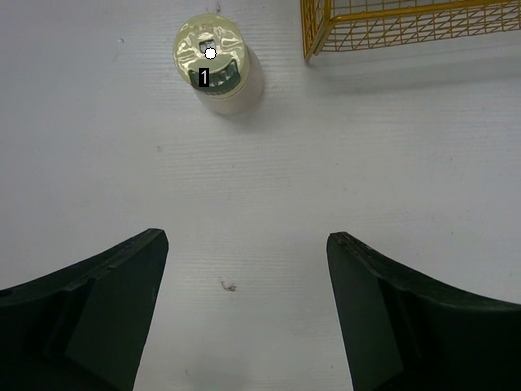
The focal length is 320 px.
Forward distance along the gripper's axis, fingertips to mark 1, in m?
about 0.115m
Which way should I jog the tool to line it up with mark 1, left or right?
left
